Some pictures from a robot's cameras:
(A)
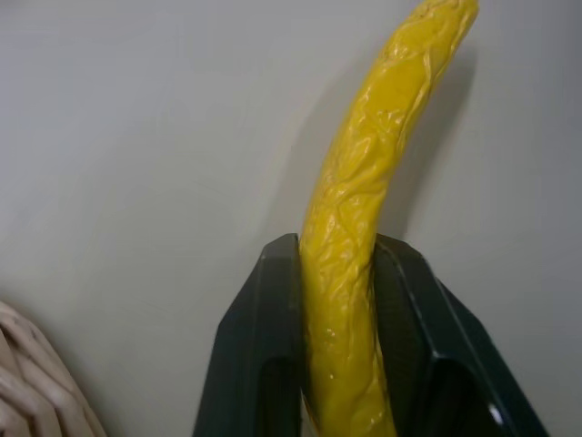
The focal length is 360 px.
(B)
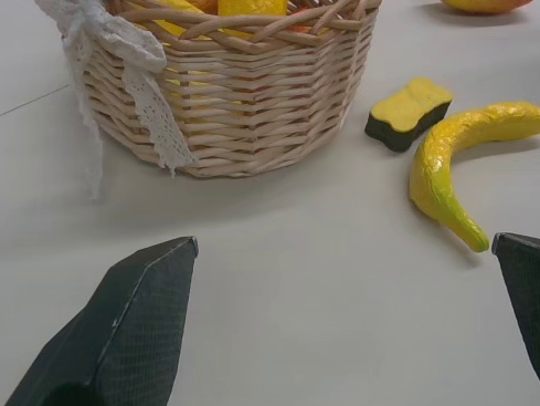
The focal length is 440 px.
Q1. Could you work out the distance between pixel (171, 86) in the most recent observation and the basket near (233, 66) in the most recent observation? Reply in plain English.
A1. Close to 0.033 m.

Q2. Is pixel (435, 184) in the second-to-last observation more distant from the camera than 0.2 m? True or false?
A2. false

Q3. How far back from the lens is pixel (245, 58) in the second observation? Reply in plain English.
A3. Roughly 0.208 m.

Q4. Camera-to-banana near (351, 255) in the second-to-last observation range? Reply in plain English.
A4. Depth: 0.077 m.

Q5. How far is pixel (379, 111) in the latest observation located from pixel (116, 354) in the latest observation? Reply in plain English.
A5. It's about 0.274 m.

